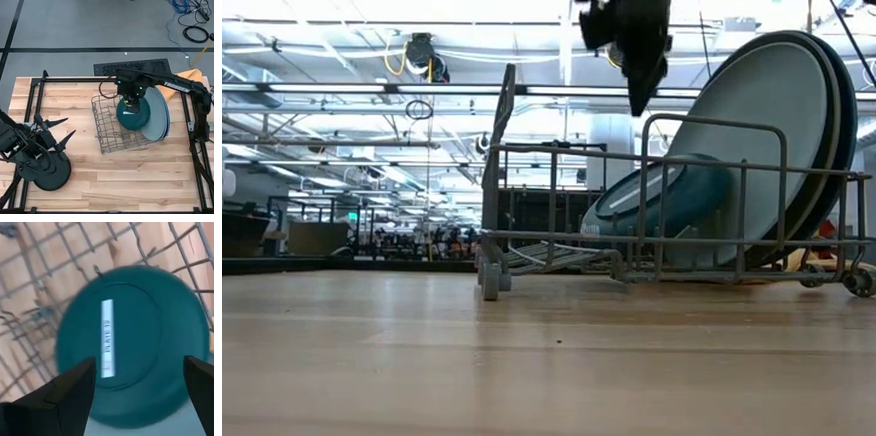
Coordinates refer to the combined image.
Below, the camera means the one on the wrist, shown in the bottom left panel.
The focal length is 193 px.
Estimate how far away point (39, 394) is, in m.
0.062
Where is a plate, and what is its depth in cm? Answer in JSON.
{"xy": [132, 353], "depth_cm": 19.2}
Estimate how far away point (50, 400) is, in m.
0.059
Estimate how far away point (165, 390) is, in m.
0.178
